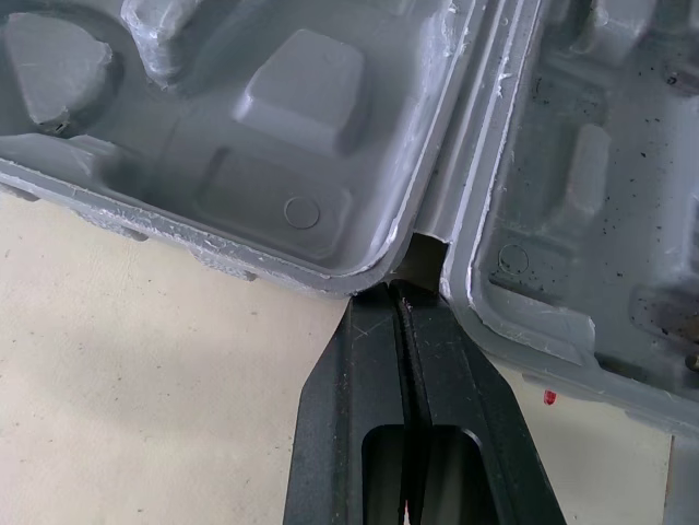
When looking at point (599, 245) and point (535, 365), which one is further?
point (599, 245)

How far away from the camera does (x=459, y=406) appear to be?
0.200 ft

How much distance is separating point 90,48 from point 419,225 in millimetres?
88

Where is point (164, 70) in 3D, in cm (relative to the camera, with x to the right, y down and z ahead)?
(-4.5, -4.6, 10.3)

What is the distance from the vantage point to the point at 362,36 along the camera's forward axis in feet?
0.39

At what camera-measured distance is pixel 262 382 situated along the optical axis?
0.10 metres

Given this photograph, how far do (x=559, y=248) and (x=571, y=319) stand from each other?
2.4 cm

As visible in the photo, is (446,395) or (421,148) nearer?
(446,395)

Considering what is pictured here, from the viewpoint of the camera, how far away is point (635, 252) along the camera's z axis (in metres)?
0.11

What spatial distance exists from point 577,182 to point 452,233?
0.153 feet

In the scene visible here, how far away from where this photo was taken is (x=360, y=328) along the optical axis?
0.248ft

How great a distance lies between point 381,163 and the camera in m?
0.11

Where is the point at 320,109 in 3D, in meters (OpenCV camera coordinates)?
(-0.008, -0.038, 0.108)

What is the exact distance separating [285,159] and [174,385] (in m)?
0.06

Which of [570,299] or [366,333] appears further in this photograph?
[570,299]

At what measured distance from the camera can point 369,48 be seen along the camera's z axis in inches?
4.59

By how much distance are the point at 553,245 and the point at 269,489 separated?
0.284 ft

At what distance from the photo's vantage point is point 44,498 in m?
0.09

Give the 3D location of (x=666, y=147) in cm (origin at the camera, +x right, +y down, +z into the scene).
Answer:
(8.9, -3.2, 12.0)

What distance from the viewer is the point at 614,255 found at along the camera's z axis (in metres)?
0.11

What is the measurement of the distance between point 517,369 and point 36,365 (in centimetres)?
10.1
